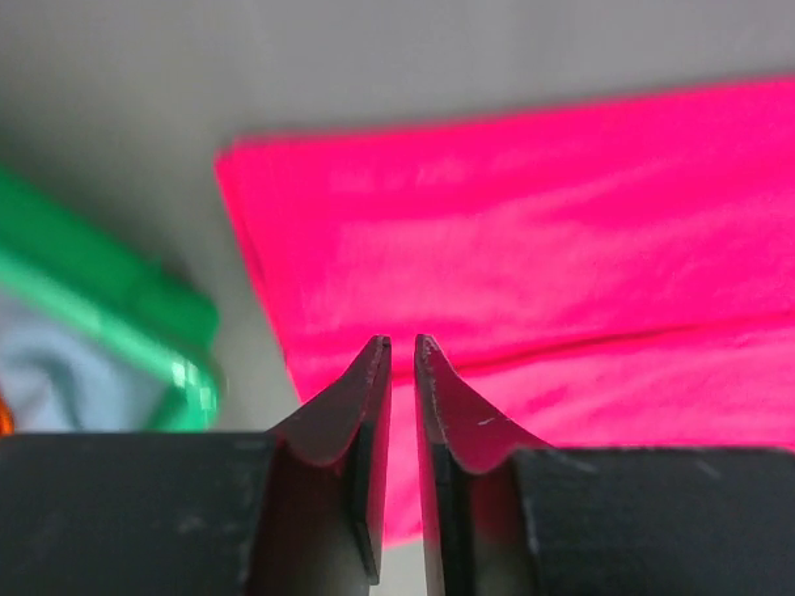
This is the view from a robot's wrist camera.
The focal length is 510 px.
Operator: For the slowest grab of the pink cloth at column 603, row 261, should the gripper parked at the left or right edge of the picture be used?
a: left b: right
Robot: a: left
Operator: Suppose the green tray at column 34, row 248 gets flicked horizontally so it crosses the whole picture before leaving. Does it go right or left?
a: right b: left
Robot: a: right
